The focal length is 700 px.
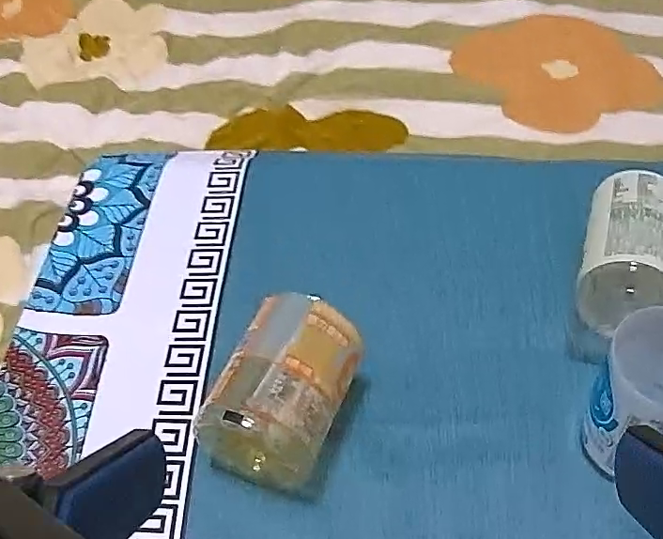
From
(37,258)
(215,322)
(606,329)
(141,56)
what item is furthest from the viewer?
(141,56)

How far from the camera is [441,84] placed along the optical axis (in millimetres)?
873

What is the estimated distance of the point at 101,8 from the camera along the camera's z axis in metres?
1.075

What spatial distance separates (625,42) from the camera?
0.926 meters

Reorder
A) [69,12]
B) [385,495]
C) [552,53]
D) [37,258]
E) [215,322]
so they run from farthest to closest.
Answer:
1. [69,12]
2. [552,53]
3. [37,258]
4. [215,322]
5. [385,495]

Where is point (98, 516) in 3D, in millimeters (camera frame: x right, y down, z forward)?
(-42, 43, 113)

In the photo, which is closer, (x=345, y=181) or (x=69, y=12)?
(x=345, y=181)

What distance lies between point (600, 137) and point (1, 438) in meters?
0.719

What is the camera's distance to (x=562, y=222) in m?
0.450

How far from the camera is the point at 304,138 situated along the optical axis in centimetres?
82.1

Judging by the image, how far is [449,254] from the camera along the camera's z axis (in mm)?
436

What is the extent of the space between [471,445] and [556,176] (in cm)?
22.7

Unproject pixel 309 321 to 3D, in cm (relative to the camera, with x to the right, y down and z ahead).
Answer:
(-1.1, 2.5, 33.3)

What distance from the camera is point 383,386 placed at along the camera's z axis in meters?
0.373

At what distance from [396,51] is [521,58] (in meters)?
0.171

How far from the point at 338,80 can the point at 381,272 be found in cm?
52.6

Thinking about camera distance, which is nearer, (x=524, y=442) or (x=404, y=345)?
(x=524, y=442)

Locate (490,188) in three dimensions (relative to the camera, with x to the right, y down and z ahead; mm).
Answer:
(110, -56, 475)

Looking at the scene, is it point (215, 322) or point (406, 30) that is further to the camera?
point (406, 30)

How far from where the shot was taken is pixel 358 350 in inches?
13.66

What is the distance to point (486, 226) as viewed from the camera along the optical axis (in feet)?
1.476

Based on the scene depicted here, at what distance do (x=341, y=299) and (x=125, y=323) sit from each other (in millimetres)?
132

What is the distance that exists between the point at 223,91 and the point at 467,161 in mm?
501
